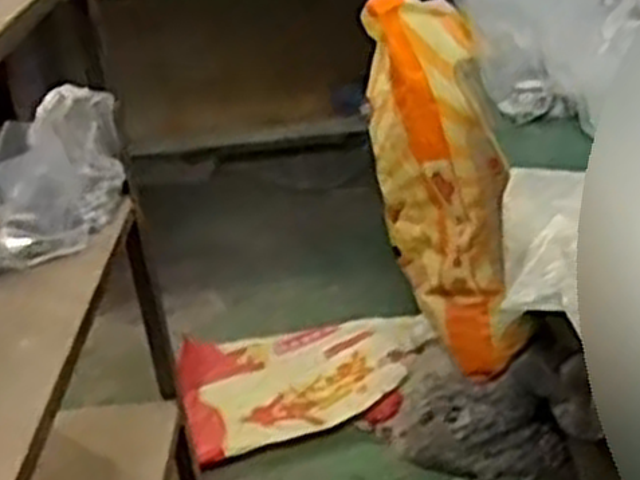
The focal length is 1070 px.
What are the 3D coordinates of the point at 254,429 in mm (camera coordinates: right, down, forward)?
(-121, 352, 2041)

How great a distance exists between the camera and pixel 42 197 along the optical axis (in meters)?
1.562

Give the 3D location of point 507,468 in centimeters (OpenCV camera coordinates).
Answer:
(34.4, 41.7, 197.4)

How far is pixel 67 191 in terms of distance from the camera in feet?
5.153

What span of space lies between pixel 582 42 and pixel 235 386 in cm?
117.3

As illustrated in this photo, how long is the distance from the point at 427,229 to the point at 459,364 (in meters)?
0.245

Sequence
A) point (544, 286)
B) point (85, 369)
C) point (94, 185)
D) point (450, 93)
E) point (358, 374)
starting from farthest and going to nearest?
point (85, 369) > point (358, 374) > point (450, 93) > point (94, 185) > point (544, 286)

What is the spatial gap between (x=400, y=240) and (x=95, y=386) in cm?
79.4

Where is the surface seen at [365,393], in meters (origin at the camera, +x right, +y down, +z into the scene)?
(0.091, 0.302, 2.140)

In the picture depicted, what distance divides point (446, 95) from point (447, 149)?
3.86 inches

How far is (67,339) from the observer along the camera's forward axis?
1295mm

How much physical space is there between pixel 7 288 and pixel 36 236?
17.6cm

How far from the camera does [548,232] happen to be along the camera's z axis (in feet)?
3.533

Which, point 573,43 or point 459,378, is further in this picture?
point 459,378

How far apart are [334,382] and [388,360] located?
11.7 cm

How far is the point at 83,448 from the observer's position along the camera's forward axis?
1742 millimetres

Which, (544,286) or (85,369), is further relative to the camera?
(85,369)

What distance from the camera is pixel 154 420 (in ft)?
5.920

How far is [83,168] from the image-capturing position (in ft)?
5.310

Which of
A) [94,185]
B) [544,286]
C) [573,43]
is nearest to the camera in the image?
[544,286]

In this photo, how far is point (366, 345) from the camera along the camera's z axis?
2.242m

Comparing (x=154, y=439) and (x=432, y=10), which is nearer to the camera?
(x=154, y=439)

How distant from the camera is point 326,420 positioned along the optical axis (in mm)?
2098
